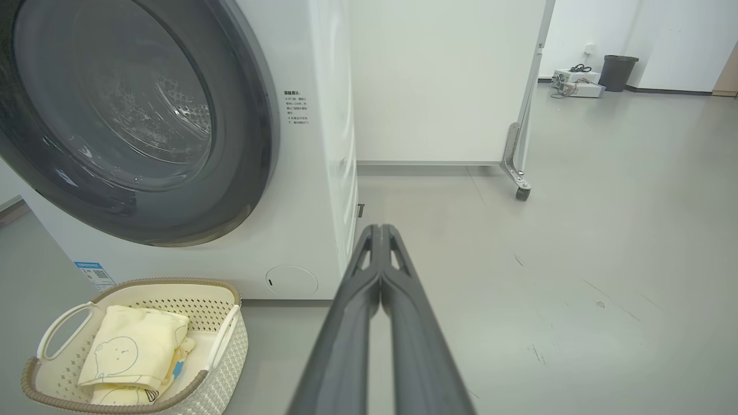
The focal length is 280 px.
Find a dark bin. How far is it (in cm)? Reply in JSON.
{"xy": [620, 71], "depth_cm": 222.2}
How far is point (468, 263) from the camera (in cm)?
75.9
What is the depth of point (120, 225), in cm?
46.9
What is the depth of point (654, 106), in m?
2.042
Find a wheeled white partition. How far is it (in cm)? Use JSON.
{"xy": [450, 80], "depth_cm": 91.9}
